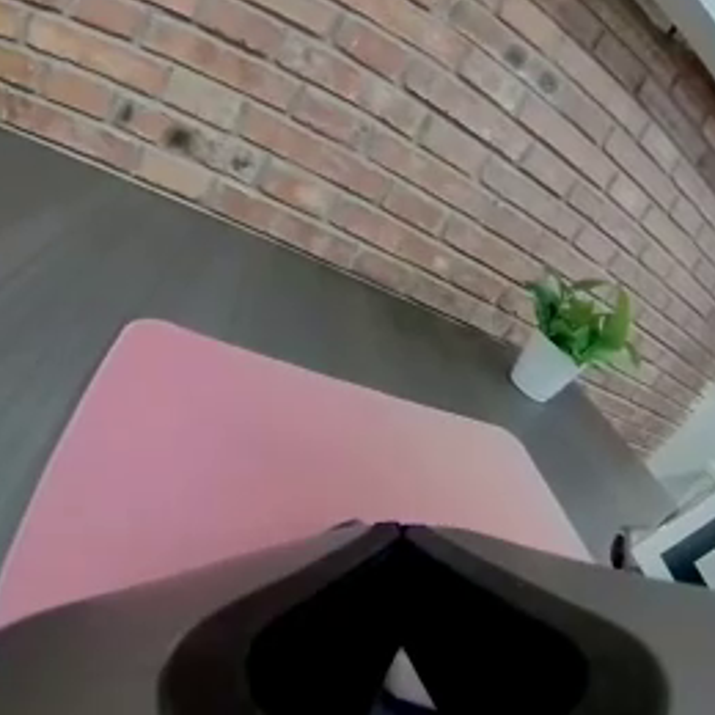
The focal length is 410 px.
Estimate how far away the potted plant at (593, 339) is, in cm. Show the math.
True size ≈ 16.0 cm
Endpoints: (529, 339), (631, 339)
Apparent size = 631 - 529 = 102 px
Depth = focal length * true size / apparent size = 410 * 16.0 / 102 = 64.3 cm
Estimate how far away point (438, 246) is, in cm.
70.3
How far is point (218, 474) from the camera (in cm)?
23.9
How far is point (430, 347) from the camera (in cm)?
60.7
